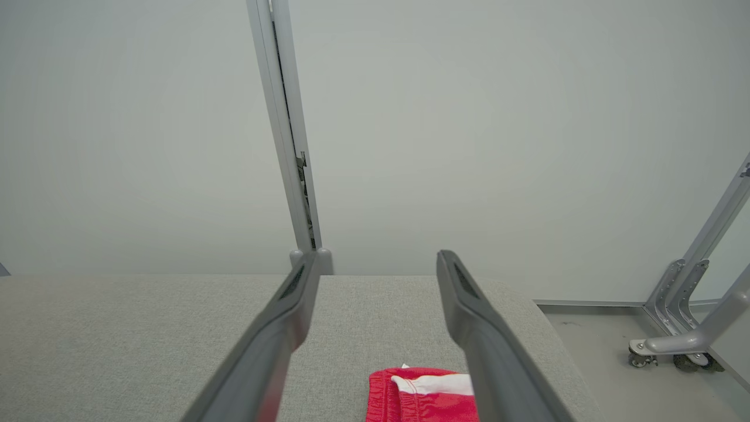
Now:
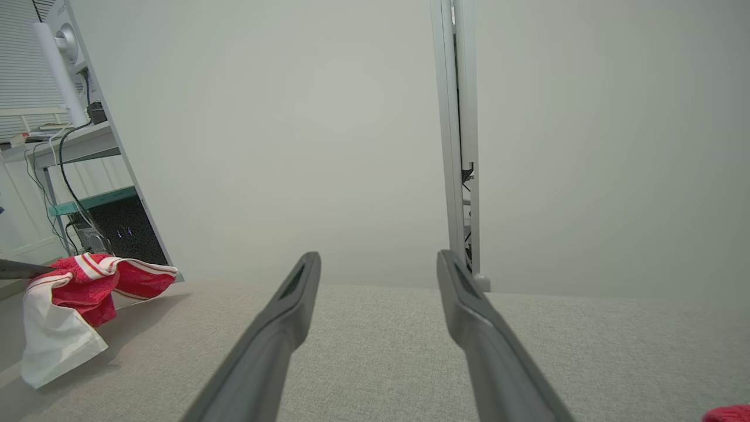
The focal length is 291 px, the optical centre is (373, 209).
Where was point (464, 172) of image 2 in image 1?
[298, 160]
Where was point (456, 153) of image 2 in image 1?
[288, 141]
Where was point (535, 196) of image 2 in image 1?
[357, 182]
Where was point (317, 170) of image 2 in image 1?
[142, 151]
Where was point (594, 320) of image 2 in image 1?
[358, 298]
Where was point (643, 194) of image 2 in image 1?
[433, 182]
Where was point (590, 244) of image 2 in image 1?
[399, 219]
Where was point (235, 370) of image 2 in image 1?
on the gripper
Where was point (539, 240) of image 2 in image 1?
[363, 217]
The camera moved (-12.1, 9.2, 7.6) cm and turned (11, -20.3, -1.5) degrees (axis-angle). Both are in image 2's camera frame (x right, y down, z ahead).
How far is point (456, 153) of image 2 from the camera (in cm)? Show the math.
Match in image 1: (288, 141)
Lens distortion: small
With the camera's turn undone = (288, 141) rotated by (-11, 20.3, 1.5) degrees = (395, 199)
Shift in x = 395 - 456 = -61 px
Pixels from centre = 395 - 373 = 22 px
Depth = (focal length × move right - pixels from centre × move ahead) / shift = (291 × (-12.1) - 22 × 7.6) / (-61) = (-3521.1 - 167.2) / (-61) = -3688.3 / (-61) = 60.5 cm
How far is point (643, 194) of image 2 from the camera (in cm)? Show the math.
Match in image 1: (433, 182)
Lens distortion: too large to triangulate
Estimated depth ≈ 50.1 cm
